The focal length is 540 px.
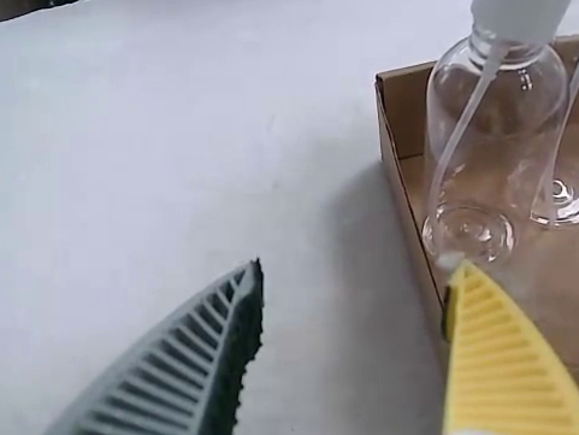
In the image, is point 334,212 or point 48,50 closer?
point 334,212

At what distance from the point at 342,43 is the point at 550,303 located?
0.643 ft

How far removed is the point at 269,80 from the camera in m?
0.318

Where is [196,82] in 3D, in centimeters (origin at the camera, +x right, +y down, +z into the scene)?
(-5.6, -8.2, 32.8)

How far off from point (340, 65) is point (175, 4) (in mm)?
146

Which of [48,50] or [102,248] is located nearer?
[102,248]

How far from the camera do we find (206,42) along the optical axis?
13.84 inches

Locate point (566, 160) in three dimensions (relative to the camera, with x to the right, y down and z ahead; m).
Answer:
(0.126, -0.026, 0.244)

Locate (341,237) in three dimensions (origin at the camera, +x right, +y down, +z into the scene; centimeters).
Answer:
(2.3, 0.9, 24.3)

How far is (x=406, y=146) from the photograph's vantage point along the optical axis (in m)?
0.262

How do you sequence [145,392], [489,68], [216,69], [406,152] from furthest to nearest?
[216,69] → [406,152] → [489,68] → [145,392]

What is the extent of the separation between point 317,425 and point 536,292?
0.098 metres

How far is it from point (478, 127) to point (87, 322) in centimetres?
17.8

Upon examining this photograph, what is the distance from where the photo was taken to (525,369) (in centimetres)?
8.8

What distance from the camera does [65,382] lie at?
223mm

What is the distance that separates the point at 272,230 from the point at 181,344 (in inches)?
5.81

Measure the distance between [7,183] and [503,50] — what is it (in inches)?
10.27

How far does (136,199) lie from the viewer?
0.909 ft

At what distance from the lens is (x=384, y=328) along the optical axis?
0.702ft

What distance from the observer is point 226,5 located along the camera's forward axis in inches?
14.74

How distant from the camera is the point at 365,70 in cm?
31.0

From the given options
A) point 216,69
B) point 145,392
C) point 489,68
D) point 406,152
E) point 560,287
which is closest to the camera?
point 145,392

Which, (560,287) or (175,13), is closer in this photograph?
(560,287)
